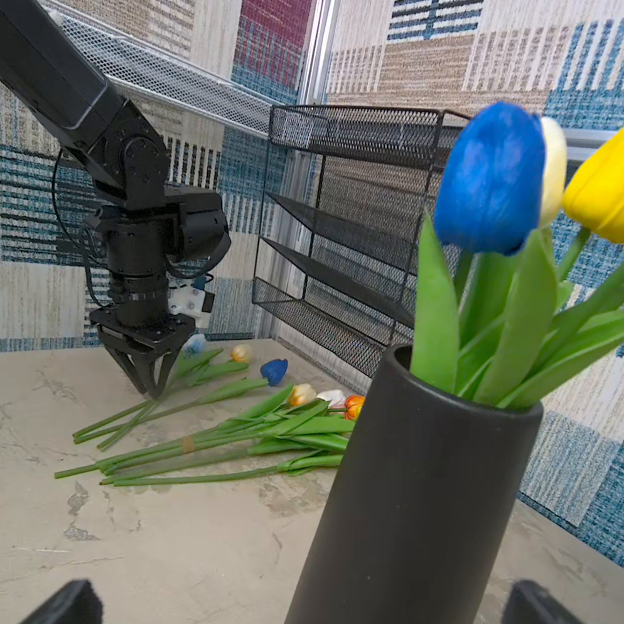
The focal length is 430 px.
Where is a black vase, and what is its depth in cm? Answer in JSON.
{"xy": [406, 542], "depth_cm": 17.9}
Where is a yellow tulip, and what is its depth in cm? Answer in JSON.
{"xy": [594, 196], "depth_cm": 16.6}
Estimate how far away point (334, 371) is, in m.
0.772
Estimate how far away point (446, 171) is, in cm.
14.1
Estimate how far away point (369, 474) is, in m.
0.186
